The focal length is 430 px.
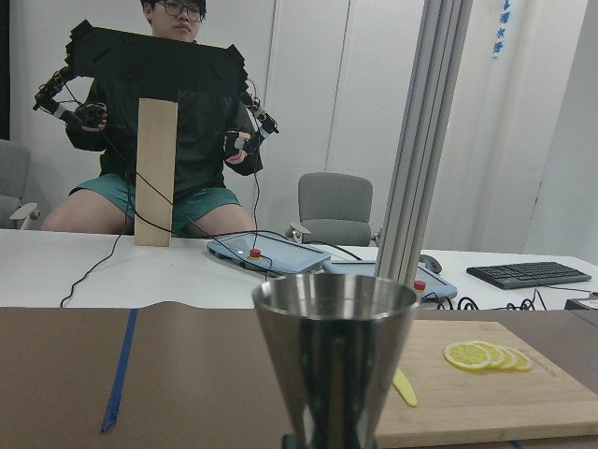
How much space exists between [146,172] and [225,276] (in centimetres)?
36.4

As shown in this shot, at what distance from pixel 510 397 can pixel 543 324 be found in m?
0.326

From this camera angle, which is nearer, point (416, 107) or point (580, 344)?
point (416, 107)

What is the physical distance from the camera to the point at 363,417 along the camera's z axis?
23.0 cm

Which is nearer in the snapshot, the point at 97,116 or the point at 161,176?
the point at 161,176

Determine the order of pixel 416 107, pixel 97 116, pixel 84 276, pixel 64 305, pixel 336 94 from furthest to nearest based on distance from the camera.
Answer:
pixel 336 94
pixel 97 116
pixel 84 276
pixel 64 305
pixel 416 107

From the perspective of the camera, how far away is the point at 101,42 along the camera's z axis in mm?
1054

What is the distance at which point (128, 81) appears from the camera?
3.582 feet

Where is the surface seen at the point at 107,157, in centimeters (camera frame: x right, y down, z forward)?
(-68.7, -24.8, 155.8)

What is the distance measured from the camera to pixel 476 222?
268.5 cm

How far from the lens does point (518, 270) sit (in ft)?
4.540

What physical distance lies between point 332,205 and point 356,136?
594mm

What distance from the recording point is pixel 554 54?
7.269 ft

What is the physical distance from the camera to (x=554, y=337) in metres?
0.718

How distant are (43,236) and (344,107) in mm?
1870

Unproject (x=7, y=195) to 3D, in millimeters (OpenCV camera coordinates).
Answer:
(-1321, -140, 1961)

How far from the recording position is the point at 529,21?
2.334 m

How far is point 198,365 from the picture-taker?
0.513 m

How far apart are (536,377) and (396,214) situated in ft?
0.935

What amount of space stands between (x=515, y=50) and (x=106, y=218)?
7.552 ft

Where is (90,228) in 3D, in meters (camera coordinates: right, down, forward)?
(-0.625, 0.005, 1.296)

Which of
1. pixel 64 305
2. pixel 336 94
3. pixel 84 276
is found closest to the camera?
pixel 64 305

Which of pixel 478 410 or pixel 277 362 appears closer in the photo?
pixel 277 362
